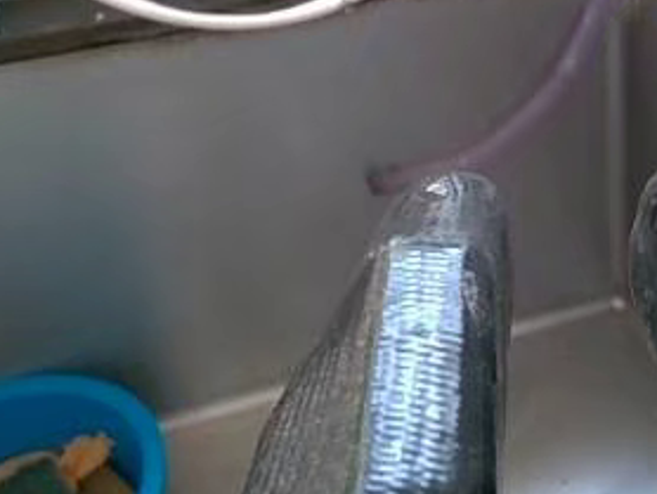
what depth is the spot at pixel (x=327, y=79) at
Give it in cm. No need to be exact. 48
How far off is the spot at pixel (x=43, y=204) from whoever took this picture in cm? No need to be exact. 49
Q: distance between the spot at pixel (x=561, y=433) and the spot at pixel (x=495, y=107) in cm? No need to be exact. 18
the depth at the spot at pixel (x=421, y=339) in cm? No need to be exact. 7
